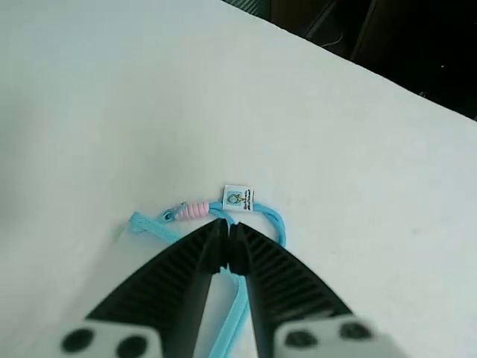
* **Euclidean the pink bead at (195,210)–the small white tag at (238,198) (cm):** 4.4
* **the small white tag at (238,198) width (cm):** 2.9
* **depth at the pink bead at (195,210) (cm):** 32.4
